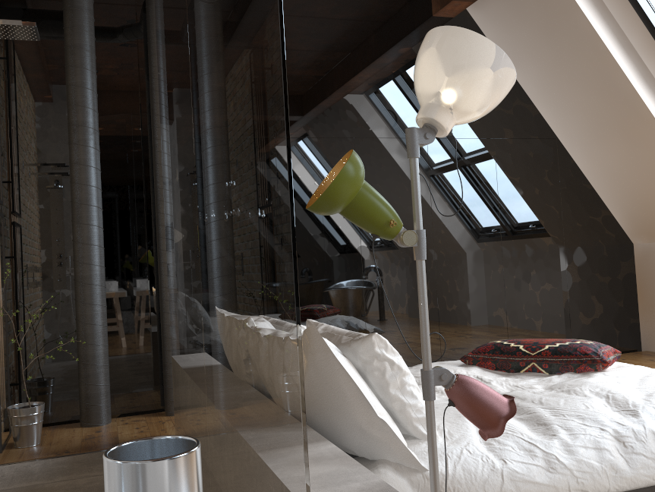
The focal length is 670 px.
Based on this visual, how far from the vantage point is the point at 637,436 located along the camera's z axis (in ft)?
7.75

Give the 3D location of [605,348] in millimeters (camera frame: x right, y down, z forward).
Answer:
(1422, 522, 3446)

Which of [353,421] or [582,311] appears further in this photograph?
[582,311]

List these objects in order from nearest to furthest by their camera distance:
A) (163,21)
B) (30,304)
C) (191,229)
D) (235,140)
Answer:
1. (235,140)
2. (191,229)
3. (163,21)
4. (30,304)

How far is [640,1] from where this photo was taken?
4.76m

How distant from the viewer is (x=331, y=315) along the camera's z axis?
536cm

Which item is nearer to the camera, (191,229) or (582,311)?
(191,229)

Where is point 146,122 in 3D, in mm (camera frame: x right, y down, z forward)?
(-1334, -911, 4963)

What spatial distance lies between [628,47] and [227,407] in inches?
170

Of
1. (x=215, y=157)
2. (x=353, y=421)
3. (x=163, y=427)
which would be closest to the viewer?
(x=353, y=421)

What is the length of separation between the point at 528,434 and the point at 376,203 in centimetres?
118

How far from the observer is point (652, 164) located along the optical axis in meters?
5.46

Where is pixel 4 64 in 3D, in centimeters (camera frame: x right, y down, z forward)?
(-225, -126, 467)

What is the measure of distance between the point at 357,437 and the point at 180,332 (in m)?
1.70

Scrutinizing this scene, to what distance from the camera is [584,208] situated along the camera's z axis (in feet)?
20.3

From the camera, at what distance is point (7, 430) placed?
4.21m

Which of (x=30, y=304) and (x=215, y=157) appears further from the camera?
(x=30, y=304)

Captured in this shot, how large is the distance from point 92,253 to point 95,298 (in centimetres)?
30

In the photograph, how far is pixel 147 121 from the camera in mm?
4966

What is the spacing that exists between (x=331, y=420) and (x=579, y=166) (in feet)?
15.8

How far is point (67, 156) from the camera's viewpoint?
478 cm

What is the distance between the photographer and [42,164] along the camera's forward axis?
4.72 m

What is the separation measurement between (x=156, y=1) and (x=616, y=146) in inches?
153
